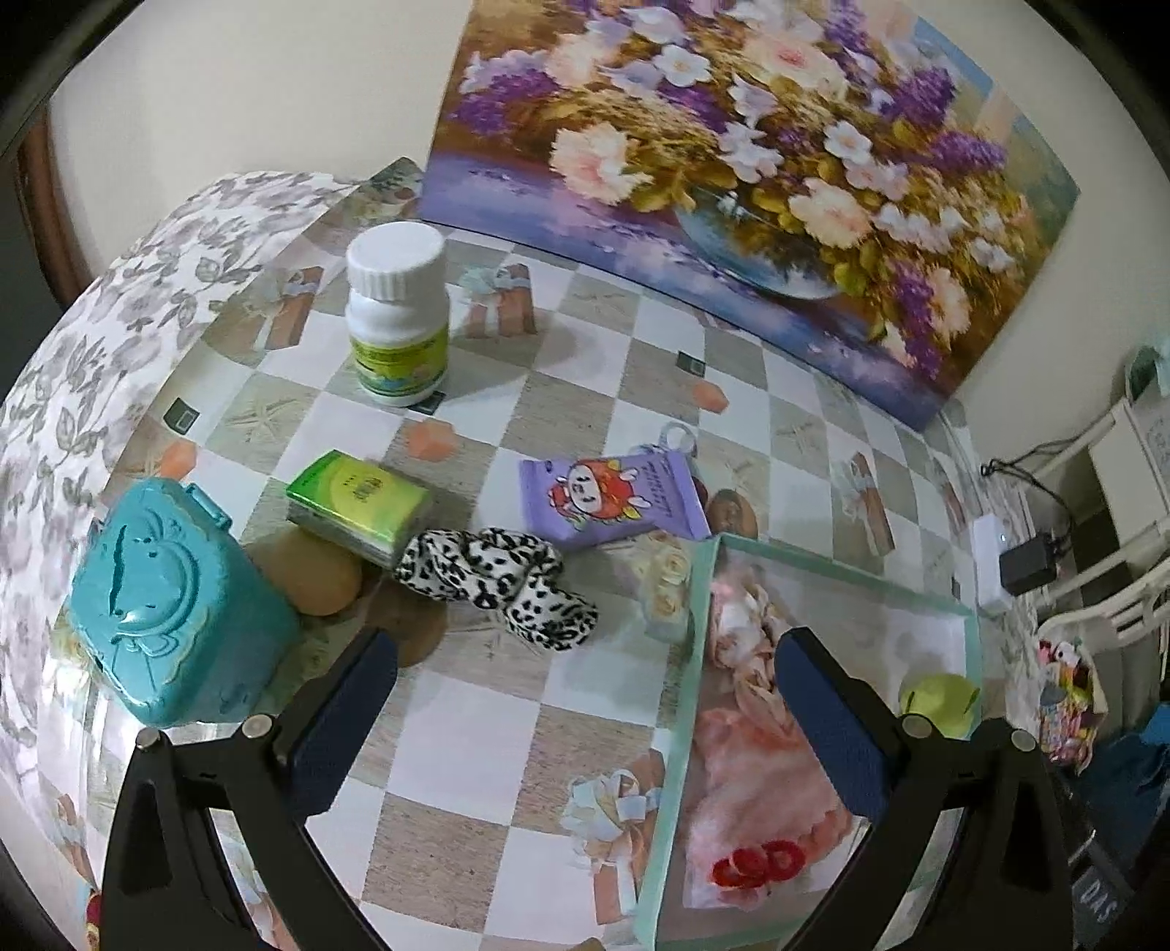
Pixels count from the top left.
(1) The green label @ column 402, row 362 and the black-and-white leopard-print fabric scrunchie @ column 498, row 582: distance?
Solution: Estimated: 131 millimeters.
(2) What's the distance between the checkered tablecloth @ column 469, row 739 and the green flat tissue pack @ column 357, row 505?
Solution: My estimate is 121 millimeters.
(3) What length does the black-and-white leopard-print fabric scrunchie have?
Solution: Around 92 millimeters, longest side.
